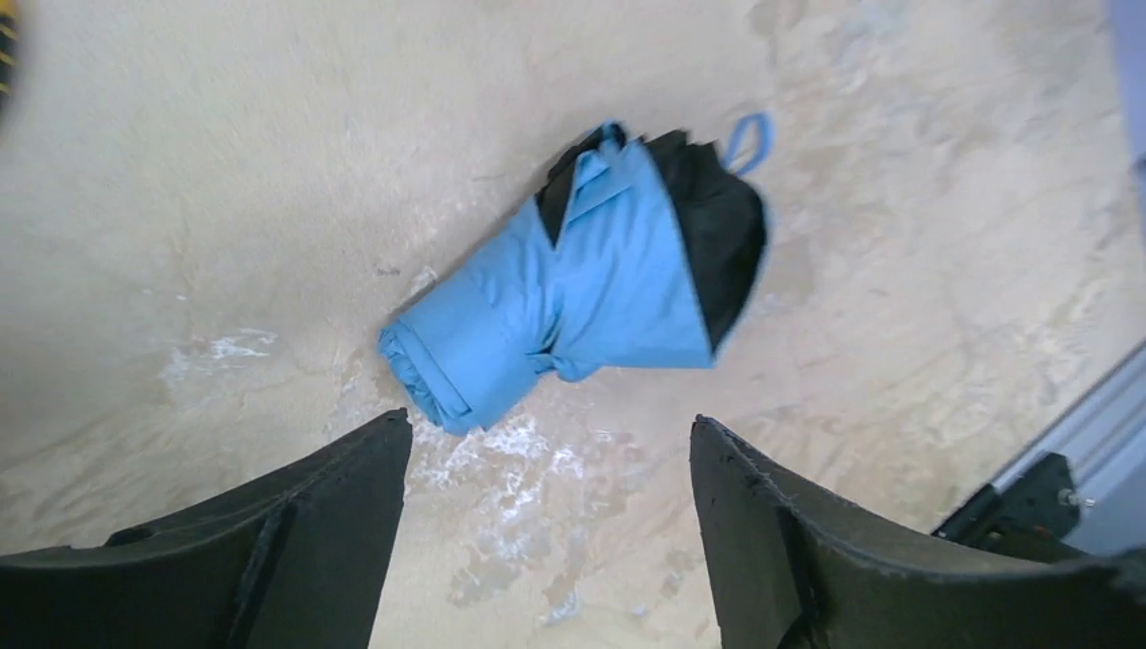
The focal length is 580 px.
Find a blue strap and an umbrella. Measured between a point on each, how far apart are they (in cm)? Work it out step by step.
Blue strap: pixel (757, 121), depth ≈ 32.6 cm
Umbrella: pixel (610, 280), depth ≈ 23.3 cm
Offset across the image ≈ 13.2 cm
Depth offset = 32.6 − 23.3 = 9.3 cm
Distance = √(offset across the image² + depth offset²) = √(13.2² + 9.3²) = 16.1 cm
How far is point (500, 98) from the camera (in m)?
0.27
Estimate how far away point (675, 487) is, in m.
0.34
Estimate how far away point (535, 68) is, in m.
0.28
